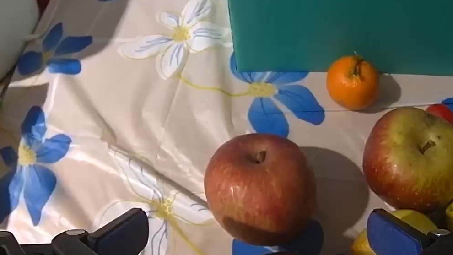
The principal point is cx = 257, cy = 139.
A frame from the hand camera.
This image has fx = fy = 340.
x, y, z in millimeters of the red apple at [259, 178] relative to the camera (x right, y down, z forward)?

(2, 26, 175)

